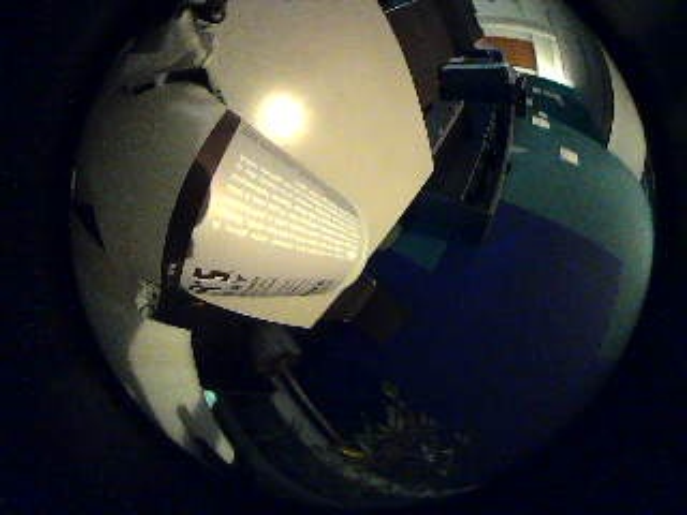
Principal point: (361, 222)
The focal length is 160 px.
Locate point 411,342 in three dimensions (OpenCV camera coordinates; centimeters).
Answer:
(36.8, 100.9, 106.5)

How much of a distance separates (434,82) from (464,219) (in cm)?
208.2

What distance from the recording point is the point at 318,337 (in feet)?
4.822

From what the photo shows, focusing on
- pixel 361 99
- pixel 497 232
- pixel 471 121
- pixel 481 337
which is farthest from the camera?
pixel 471 121

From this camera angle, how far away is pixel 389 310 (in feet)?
4.198

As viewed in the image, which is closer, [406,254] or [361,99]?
[361,99]

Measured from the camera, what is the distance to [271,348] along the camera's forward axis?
3.359 feet

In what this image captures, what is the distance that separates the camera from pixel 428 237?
4.819 ft

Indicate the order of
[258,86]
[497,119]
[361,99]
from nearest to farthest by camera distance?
[258,86] < [361,99] < [497,119]

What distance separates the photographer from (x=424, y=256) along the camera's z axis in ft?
4.620

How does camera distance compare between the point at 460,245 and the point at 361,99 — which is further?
the point at 460,245

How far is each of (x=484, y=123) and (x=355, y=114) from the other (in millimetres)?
2179

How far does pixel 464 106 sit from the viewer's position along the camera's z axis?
62.31 inches

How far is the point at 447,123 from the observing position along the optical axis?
1.428 meters

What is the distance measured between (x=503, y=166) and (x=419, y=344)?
5.038ft

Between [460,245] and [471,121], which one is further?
[471,121]

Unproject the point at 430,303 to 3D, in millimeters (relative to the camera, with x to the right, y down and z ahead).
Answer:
(529, 706, 1164)

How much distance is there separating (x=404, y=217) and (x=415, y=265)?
47.8 centimetres

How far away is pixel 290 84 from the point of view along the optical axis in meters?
0.227

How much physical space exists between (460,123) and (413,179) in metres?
1.638

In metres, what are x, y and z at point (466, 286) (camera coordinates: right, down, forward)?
(0.798, 0.548, 1.079)

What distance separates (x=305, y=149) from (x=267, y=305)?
38.6 centimetres

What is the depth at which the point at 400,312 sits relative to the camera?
123.0cm
